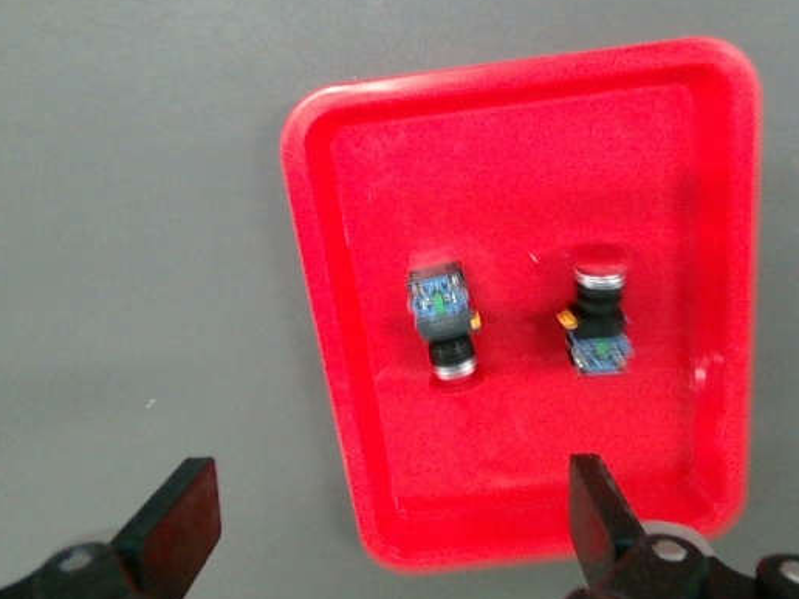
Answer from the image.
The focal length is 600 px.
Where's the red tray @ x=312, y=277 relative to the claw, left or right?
left
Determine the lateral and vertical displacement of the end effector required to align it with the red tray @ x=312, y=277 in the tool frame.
left by 6.1cm, up by 4.0cm
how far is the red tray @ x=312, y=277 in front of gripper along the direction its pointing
18.9cm
